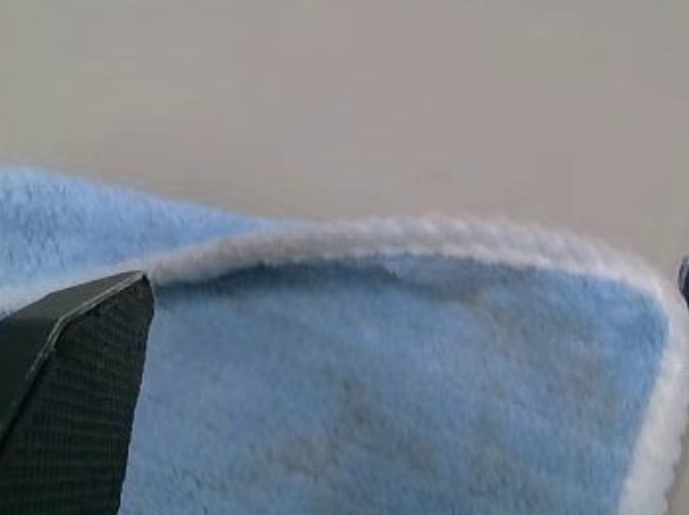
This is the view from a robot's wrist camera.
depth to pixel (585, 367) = 6.2 inches
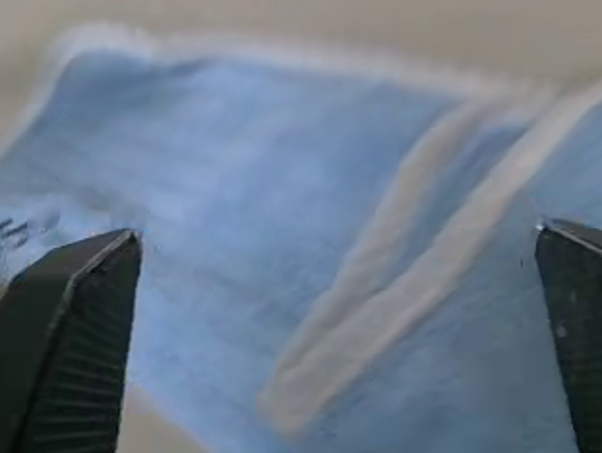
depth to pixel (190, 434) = 6.8 inches
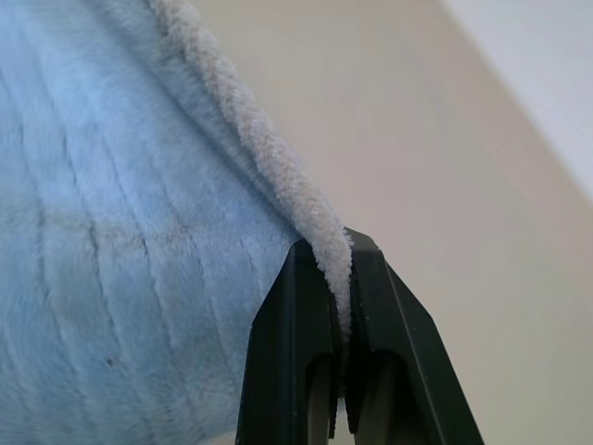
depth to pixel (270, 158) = 3.4 inches
